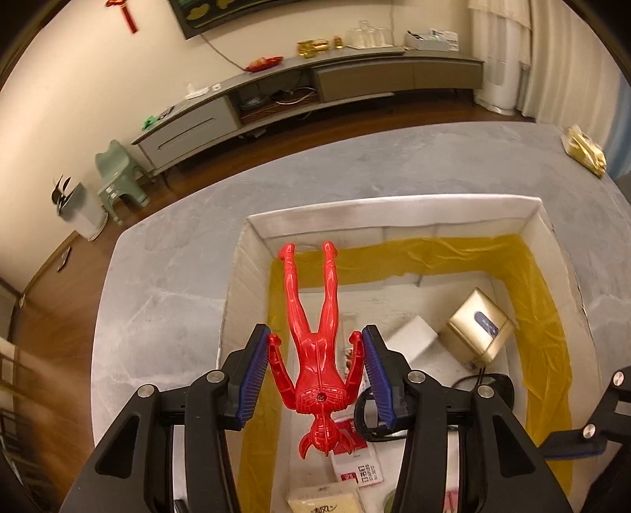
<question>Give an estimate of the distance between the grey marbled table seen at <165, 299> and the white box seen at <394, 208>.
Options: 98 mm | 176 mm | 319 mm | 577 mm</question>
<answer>319 mm</answer>
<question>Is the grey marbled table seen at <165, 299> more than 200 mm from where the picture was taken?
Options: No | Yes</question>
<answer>Yes</answer>
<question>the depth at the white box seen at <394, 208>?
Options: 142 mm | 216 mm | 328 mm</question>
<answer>142 mm</answer>
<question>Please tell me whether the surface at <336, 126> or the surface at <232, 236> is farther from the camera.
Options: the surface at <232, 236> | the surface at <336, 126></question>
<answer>the surface at <336, 126></answer>
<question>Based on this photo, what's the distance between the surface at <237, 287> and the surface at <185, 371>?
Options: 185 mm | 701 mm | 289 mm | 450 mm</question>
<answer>185 mm</answer>
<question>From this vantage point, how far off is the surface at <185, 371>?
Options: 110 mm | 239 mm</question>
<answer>239 mm</answer>
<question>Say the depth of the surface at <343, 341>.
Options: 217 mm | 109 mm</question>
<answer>217 mm</answer>
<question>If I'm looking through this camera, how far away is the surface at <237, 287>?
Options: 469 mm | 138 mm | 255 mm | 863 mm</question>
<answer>138 mm</answer>
